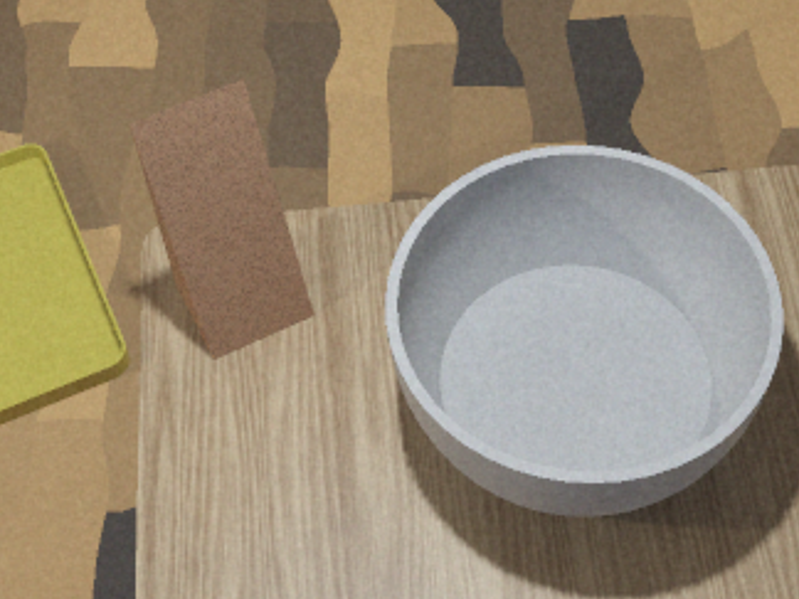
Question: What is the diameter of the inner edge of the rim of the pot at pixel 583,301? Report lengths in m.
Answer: 0.159

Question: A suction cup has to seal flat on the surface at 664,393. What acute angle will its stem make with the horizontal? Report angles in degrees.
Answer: 90

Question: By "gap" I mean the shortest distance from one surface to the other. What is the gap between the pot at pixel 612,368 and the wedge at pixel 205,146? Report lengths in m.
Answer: 0.056

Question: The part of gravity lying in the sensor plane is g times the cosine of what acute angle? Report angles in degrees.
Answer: 58

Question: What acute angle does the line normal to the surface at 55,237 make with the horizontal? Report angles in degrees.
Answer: 90

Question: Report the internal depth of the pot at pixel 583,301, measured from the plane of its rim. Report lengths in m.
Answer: 0.066

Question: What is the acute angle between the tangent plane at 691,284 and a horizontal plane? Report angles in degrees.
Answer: 66

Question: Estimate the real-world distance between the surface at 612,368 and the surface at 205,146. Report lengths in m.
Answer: 0.212

